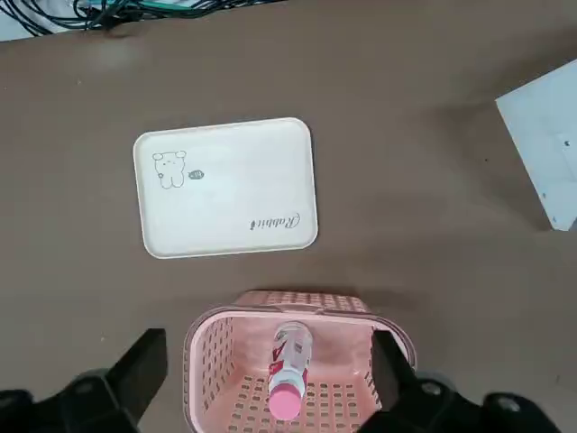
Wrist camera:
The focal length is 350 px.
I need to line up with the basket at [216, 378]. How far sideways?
left 0.112 m

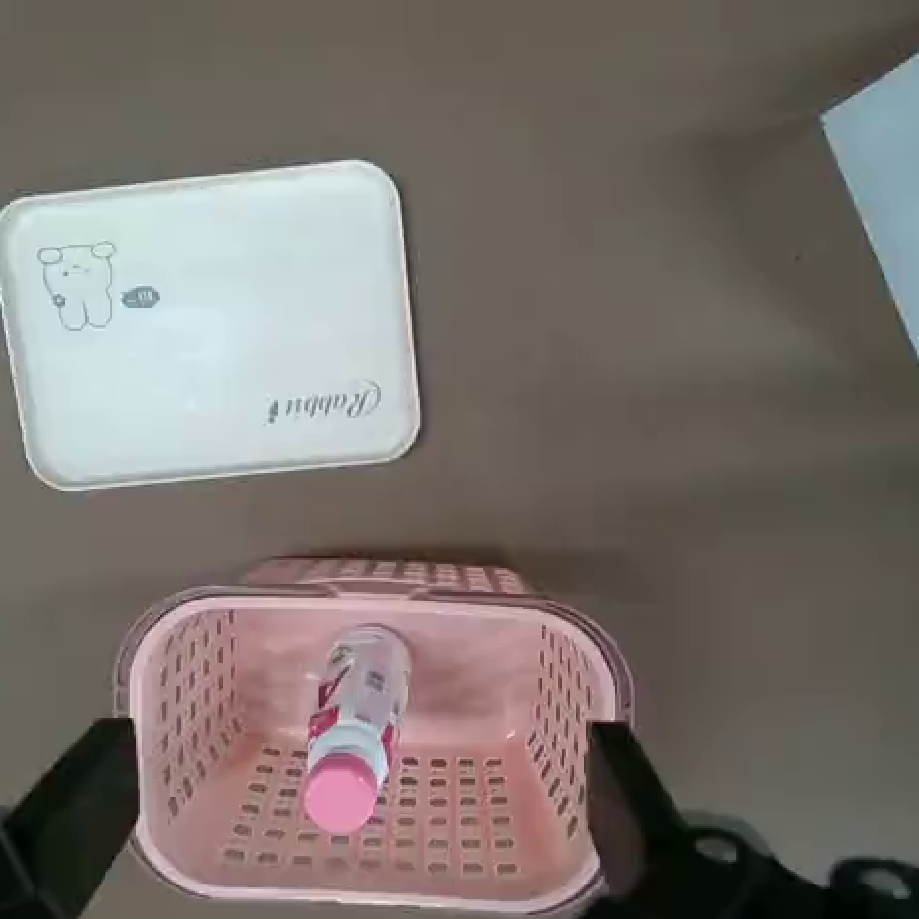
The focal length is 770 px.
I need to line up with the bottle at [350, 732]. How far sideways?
left 0.030 m

